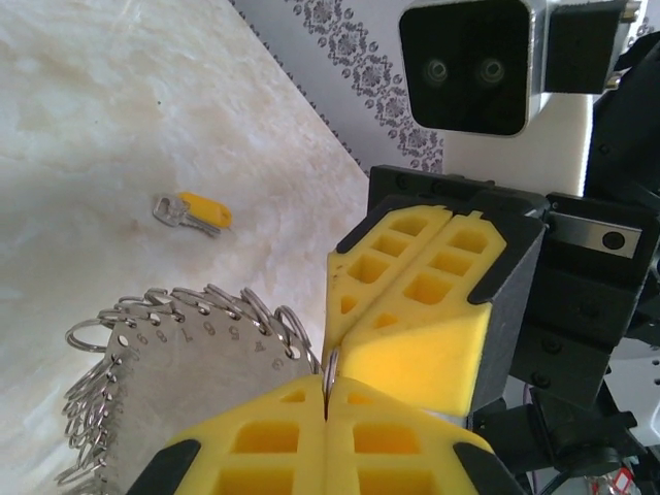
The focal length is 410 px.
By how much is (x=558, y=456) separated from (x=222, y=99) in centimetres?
48.3

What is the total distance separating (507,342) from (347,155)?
0.50 meters

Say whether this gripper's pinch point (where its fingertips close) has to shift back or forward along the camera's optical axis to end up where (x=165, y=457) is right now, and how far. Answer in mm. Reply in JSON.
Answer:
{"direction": "back", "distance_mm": 34}

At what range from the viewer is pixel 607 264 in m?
0.13

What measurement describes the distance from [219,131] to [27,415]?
0.936 feet

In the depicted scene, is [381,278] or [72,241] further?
[72,241]

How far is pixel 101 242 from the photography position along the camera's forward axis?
0.25 m

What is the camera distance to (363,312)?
10.6 cm

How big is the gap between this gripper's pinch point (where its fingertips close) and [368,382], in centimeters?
1.3

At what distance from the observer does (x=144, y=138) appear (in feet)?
1.03

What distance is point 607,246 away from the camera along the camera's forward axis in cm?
13.0

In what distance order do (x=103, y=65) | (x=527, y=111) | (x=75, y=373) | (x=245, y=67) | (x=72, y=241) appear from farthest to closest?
(x=245, y=67)
(x=103, y=65)
(x=72, y=241)
(x=75, y=373)
(x=527, y=111)

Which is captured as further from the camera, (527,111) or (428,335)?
(527,111)

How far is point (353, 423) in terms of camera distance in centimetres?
7.1

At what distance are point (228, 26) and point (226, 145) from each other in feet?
0.76

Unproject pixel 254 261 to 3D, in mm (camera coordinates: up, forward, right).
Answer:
(-9, 336, -57)

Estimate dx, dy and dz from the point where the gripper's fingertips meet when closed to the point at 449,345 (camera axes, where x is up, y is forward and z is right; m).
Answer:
(0.011, 0.005, 0.030)

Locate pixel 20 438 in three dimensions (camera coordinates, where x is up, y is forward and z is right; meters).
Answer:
(-0.081, 0.174, -0.131)

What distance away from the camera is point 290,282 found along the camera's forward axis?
357mm

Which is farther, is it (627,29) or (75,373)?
(75,373)

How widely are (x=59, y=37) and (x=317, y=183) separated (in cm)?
27.5

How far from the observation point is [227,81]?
0.45 m

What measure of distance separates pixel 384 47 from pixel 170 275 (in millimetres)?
501

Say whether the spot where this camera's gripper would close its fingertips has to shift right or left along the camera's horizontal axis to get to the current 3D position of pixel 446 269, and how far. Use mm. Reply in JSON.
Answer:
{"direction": "right", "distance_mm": 34}

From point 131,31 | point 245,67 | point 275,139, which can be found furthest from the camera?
point 245,67

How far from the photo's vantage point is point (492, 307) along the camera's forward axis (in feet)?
0.33

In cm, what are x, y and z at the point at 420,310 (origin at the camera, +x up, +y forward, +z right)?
(-1.5, 10.1, 2.4)
